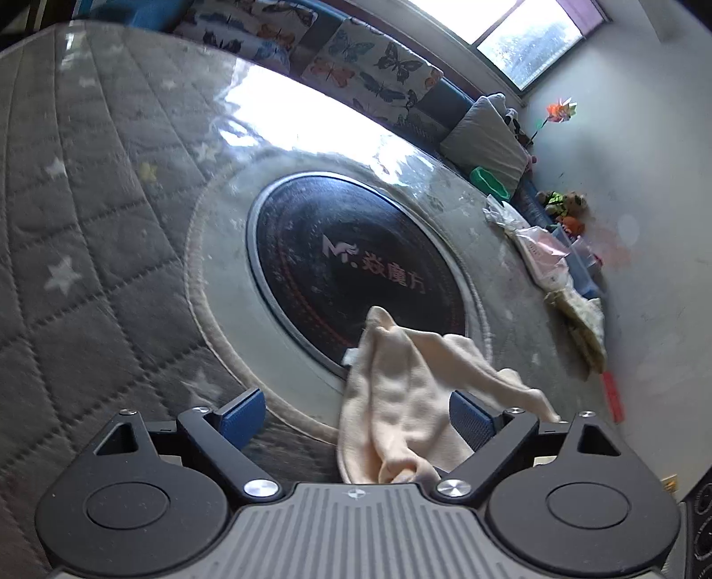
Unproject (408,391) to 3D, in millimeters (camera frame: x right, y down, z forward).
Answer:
(33, 51, 214)

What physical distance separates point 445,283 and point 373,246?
3.81 inches

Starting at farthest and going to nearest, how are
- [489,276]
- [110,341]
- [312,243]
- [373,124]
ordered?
[373,124]
[489,276]
[312,243]
[110,341]

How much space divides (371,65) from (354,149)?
1.40 metres

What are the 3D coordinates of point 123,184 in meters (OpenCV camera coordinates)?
(-0.166, -0.091, 0.177)

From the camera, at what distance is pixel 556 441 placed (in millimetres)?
77

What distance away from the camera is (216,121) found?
0.27 m

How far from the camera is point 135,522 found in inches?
1.60

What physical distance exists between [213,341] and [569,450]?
172mm

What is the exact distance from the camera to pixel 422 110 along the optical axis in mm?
1621

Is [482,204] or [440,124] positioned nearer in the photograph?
[482,204]

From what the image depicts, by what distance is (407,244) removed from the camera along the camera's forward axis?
0.35 m

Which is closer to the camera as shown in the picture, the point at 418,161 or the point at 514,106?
the point at 418,161

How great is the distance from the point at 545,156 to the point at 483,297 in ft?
7.68

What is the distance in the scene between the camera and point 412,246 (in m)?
0.35

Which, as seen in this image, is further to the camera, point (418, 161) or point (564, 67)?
point (564, 67)

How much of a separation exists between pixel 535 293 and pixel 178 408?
0.55 m

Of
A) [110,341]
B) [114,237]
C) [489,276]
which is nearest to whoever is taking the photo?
[110,341]

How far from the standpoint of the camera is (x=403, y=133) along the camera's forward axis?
1.55 meters

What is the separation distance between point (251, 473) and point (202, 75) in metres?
0.44

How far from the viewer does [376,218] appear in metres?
0.34

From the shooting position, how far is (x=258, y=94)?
339 millimetres

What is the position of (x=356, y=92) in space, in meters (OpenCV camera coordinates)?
(-0.011, -1.100, 1.389)
